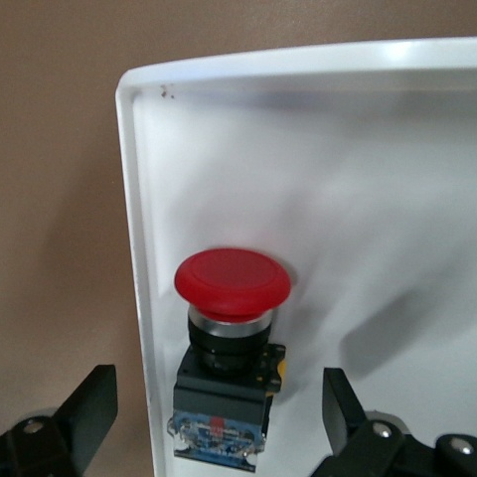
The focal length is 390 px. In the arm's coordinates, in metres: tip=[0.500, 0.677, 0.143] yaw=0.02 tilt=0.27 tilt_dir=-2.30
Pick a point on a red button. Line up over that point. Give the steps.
Red button: pixel (233, 285)
Going straight down, the gripper lands at: (230, 359)
Error right in the picture ≈ 0.001 m
Error up in the picture ≈ 0.036 m
Picture right, in the arm's axes = (cos(yaw), sin(yaw)) = (cos(0.02), sin(0.02)) = (1.000, 0.020)
Picture up, in the arm's axes = (-sin(yaw), cos(yaw)) = (-0.020, 1.000)
Move = error right × picture right + error up × picture up = 0.001 × (1.000, 0.020) + 0.036 × (-0.020, 1.000) = (0.000, 0.036) m
New position = tip + move = (0.500, 0.677) + (0.000, 0.036) = (0.500, 0.713) m
Length of the move = √(0.000² + 0.036²) = 0.036 m
Lined up before moving (within 0.02 m)? 0.036 ≥ 0.02, so no
